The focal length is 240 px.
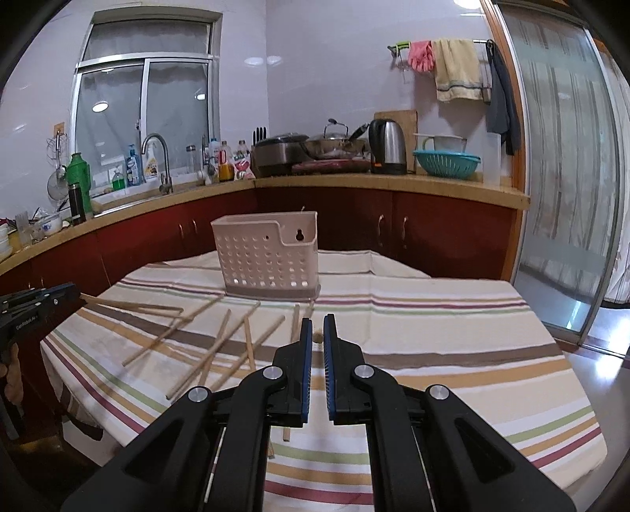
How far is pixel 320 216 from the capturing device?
923 mm

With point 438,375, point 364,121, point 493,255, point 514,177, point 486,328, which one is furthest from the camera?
point 364,121

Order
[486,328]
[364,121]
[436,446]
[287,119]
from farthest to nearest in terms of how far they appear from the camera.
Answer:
[287,119] → [364,121] → [486,328] → [436,446]

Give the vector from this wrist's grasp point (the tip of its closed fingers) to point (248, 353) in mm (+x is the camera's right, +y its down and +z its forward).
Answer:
(-92, 80, 171)

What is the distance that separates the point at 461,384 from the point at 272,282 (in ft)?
1.106

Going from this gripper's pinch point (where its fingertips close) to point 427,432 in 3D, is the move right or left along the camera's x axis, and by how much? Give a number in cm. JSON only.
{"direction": "right", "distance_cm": 3.0}

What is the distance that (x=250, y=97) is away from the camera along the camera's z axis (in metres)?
1.509

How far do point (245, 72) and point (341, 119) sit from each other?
0.949 meters

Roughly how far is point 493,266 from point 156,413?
2.623 feet

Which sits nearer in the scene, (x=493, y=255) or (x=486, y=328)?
(x=486, y=328)

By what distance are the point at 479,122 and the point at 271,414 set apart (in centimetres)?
130.0

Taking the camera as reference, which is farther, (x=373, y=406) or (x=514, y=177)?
(x=514, y=177)

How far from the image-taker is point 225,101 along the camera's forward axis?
137.1 cm

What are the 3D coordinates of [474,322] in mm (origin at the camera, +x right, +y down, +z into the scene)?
(256, 92, 323)

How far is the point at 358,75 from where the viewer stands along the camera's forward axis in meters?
1.100

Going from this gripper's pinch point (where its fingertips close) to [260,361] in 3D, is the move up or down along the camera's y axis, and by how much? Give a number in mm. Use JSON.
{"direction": "down", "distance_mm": 88}

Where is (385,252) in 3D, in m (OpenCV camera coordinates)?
(0.229, -0.045, 0.777)

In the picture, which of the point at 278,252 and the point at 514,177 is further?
the point at 514,177

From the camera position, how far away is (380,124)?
76.9 centimetres

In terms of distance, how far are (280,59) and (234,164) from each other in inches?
41.56

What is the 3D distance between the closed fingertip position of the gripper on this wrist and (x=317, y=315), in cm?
25.7

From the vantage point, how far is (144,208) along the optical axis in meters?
0.744

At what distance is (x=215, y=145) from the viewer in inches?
52.64

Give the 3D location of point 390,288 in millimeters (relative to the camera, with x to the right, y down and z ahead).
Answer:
(141, 43, 444)

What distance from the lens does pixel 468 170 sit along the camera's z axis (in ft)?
2.523

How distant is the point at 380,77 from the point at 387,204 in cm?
93.6

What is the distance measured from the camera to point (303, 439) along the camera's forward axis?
189mm
